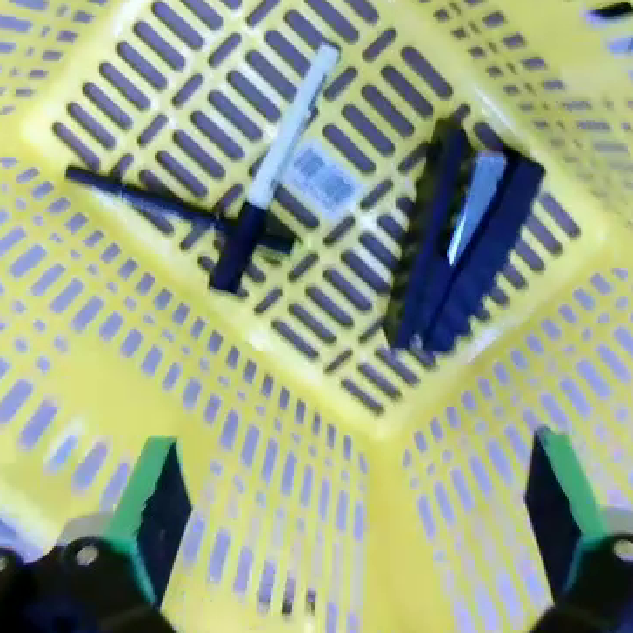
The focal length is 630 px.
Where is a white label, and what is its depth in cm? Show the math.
Location: (327, 188)
Edges: (295, 156), (347, 209)
Apparent span = √((347 - 295)² + (209 - 156)²) = 74 px
Actual span ≈ 3.8 cm
Distance = focal length · actual span / apparent span = 630 · 3.8 / 74 = 32.4 cm
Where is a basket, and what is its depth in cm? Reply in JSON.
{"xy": [30, 0], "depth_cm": 21.8}
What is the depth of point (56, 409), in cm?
20.7
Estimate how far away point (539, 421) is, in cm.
28.6
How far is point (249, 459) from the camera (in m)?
0.27
